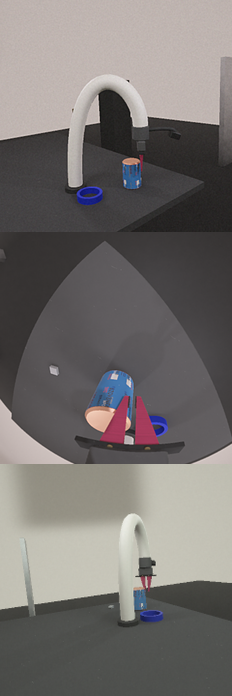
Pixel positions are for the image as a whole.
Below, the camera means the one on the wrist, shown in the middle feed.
In this image, the depth of the spot at x=164, y=429 is roughly 0.267 m.
In this image, the depth of the can at x=109, y=399 is roughly 0.160 m.
In this image, the depth of the spot at x=69, y=404 is roughly 0.321 m.
